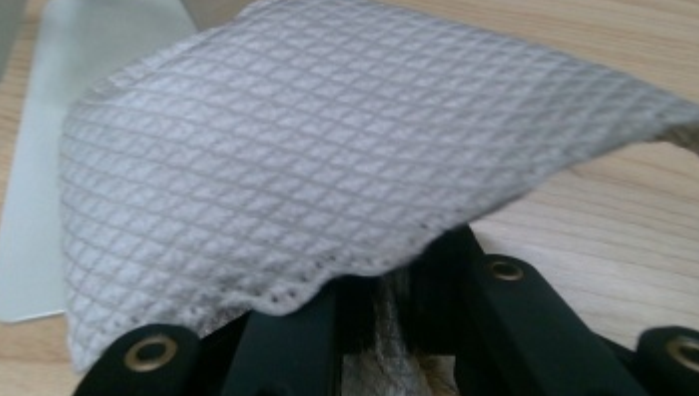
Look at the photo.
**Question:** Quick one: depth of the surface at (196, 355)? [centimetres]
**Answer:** 5.9 cm

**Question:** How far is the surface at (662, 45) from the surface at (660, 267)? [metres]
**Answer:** 0.080 m

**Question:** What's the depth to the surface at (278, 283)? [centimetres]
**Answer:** 7.2 cm

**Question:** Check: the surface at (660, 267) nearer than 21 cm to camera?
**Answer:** Yep

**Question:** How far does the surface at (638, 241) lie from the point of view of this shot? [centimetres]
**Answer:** 12.0 cm

